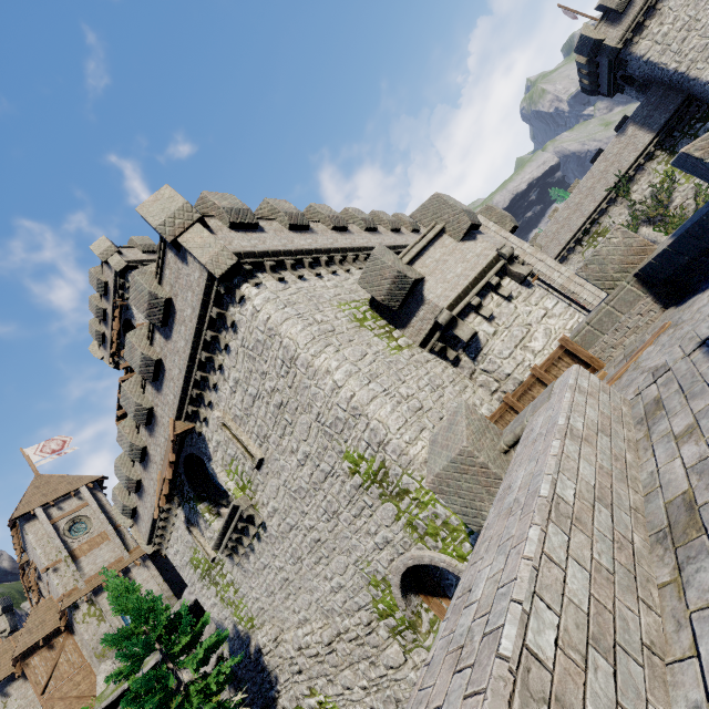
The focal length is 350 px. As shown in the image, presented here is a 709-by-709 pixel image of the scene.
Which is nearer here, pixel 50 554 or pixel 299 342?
pixel 299 342

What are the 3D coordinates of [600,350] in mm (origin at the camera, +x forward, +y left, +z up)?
(8969, -6236, 98)

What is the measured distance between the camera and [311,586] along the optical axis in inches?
529

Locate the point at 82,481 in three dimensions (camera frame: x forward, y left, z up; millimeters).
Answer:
(34469, 26444, -12333)

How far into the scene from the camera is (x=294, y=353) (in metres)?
10.6

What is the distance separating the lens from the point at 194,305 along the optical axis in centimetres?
1220

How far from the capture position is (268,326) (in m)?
11.0

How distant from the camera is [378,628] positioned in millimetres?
11727

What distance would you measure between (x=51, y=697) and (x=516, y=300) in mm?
41066

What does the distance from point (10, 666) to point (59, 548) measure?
29.2 ft

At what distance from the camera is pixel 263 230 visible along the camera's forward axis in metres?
13.9

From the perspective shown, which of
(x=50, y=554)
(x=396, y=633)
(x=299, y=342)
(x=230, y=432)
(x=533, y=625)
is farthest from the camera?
(x=50, y=554)

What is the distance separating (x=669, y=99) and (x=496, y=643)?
42509mm

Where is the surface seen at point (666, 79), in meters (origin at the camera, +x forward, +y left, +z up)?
(27.78, -24.44, 21.57)

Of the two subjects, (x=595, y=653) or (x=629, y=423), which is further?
(x=629, y=423)

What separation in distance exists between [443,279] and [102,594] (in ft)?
120

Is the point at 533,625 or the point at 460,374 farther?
the point at 460,374

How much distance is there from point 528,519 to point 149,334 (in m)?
15.6

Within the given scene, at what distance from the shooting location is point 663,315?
7.96 meters

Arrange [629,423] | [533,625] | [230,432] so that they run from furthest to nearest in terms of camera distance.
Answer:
1. [230,432]
2. [629,423]
3. [533,625]

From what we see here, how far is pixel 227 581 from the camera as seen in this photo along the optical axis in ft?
57.6

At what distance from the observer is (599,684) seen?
2.00m

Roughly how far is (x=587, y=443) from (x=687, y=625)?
1.98 metres
